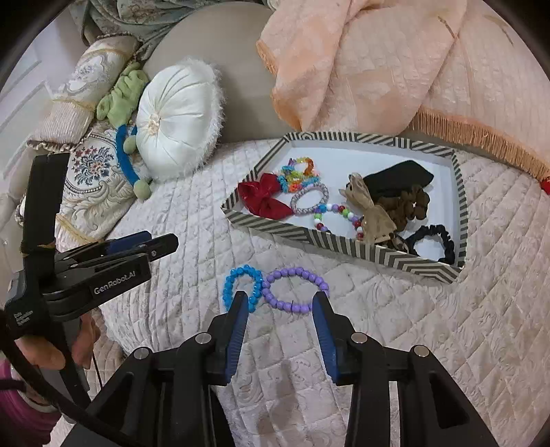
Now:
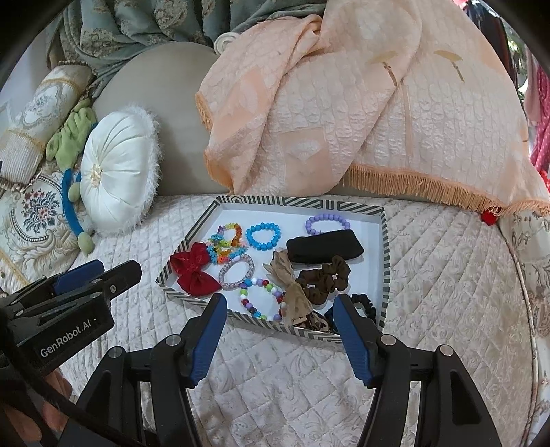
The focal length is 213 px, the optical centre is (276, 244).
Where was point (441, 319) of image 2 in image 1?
[511, 268]
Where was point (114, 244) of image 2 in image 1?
[173, 187]
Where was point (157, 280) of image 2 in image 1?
[223, 206]
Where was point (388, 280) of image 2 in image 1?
[466, 213]
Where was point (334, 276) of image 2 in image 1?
[413, 204]
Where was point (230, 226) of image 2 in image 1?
[300, 160]
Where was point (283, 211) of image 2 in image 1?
[355, 149]
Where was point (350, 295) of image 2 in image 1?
[428, 226]
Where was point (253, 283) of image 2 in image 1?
[328, 208]
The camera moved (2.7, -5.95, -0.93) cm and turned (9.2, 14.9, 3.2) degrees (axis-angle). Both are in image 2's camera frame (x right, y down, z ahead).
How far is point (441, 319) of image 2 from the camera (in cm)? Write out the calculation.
Same point in image 1: (511, 268)
Lens distortion: too large to triangulate
Depth ~ 20.7 cm
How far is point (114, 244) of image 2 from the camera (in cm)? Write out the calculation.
Same point in image 1: (173, 187)
Lens distortion: too large to triangulate
Depth ~ 46.3 cm
